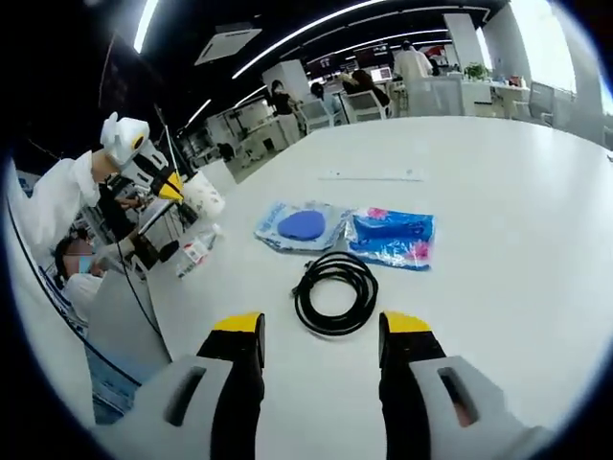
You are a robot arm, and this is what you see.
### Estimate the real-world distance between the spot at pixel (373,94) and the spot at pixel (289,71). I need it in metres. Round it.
roughly 3.7 m

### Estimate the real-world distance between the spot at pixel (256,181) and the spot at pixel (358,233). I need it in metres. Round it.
roughly 0.6 m

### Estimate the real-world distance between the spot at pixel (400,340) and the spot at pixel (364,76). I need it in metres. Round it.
roughly 2.7 m

